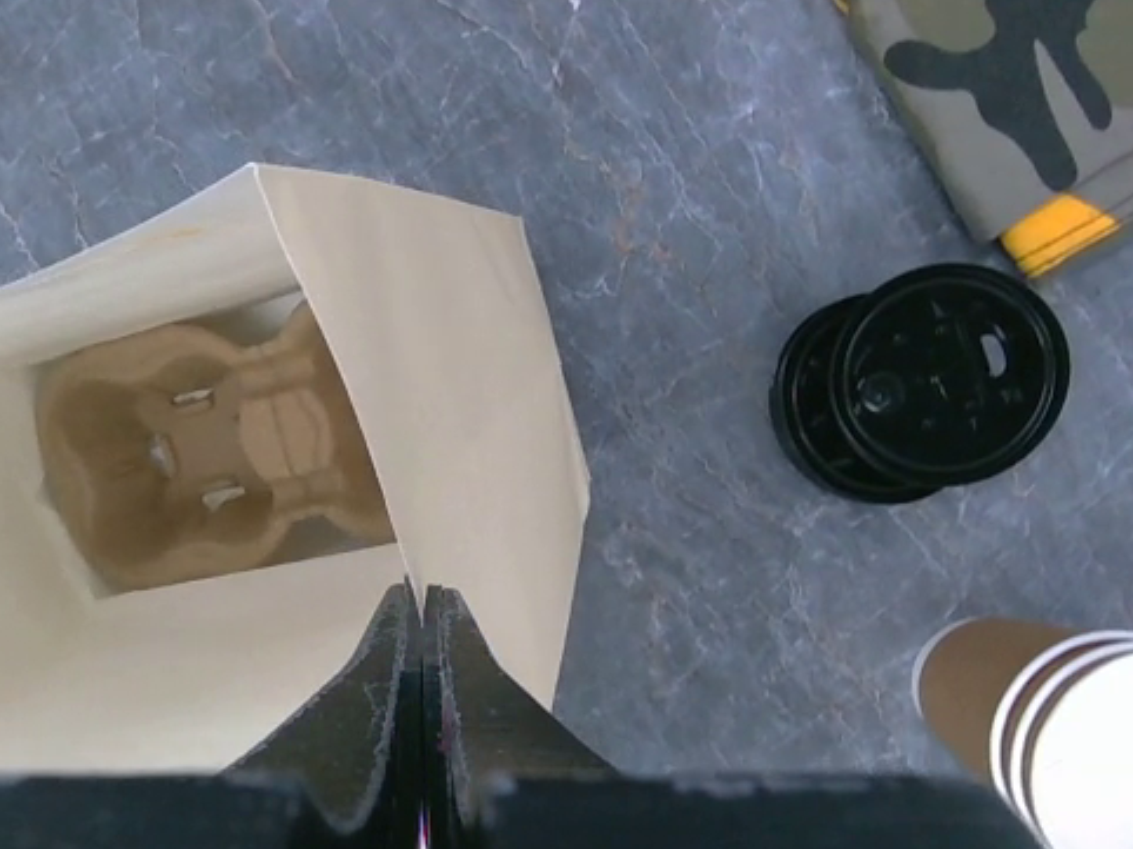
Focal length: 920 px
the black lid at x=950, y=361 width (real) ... 9.0 centimeters.
